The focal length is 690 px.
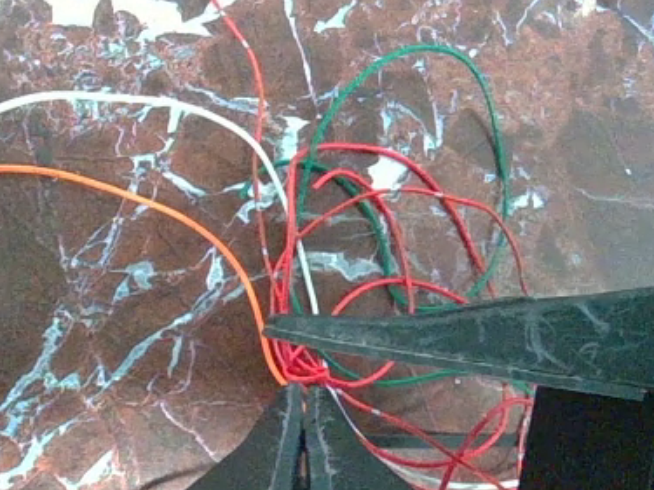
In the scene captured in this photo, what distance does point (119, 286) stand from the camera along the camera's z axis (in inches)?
7.77

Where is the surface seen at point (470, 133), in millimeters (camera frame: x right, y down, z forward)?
(54, -42, 267)

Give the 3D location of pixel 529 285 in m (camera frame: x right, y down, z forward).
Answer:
(0.079, 0.016, 0.270)

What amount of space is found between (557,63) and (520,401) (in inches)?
5.55

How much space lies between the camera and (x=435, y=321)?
0.473 ft

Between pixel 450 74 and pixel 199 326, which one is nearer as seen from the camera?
pixel 199 326

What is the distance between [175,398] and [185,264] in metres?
0.04

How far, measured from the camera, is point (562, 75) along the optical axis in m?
0.29

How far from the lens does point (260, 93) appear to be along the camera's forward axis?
0.23 metres

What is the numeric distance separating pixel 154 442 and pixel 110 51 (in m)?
0.12

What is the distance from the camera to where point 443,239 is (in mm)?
254

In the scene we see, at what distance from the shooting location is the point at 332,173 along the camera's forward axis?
0.24 metres

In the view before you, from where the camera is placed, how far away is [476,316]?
0.14 metres

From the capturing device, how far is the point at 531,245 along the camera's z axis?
273 mm

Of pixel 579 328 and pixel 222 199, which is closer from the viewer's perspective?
pixel 579 328

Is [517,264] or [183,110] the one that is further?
[517,264]

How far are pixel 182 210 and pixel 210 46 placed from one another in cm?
5.4
